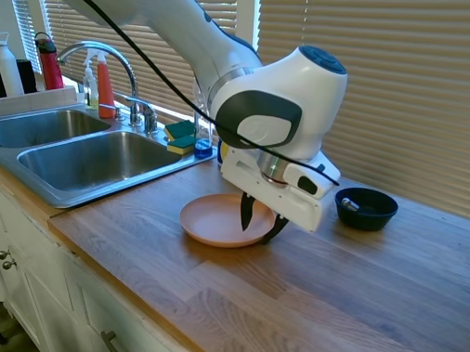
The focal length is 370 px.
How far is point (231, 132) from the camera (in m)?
0.451
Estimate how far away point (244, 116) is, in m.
0.433
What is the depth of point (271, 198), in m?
0.603
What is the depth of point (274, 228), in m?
0.644
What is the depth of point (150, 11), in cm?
40.4
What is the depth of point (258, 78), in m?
0.437
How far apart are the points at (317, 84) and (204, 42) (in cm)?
16.0
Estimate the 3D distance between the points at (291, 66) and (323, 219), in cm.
23.2
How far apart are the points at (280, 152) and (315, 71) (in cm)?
12.1
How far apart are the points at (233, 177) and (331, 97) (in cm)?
22.7
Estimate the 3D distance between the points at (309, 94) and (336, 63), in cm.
4.6
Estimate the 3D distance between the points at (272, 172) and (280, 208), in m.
0.082
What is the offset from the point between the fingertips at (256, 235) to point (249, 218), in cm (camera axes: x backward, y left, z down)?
1.2, 1.6, -3.2
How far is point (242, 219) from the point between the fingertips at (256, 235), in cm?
4.4
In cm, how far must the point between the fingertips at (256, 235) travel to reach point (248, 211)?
6.1
